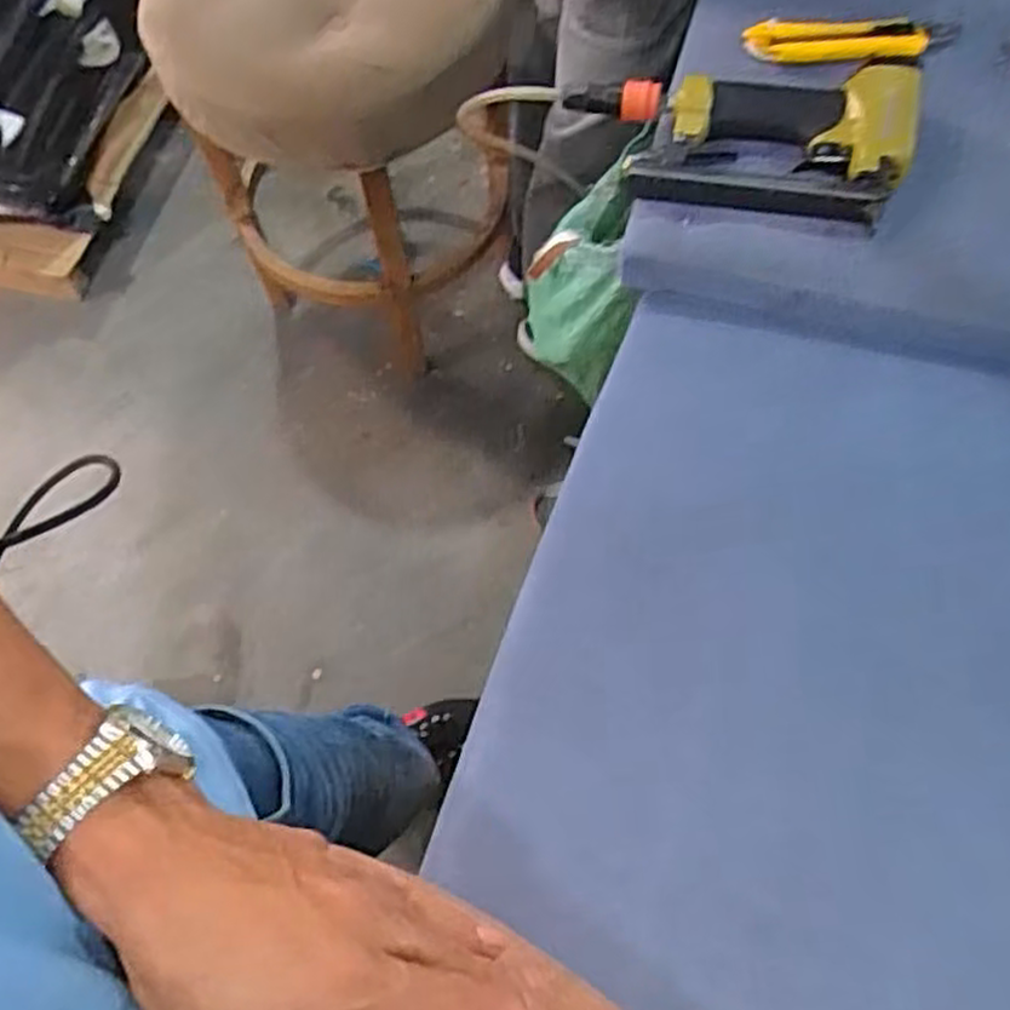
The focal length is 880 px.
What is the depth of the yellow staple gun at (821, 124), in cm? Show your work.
Opposite edges: (658, 118), (916, 148)
Actual span ≈ 18.3 cm
Span in the image = √((916 − 658)² + (148 − 118)²) = 260 px
Depth = focal length × actual span / span in the image = 880 × 18.3 / 260 = 61.9 cm
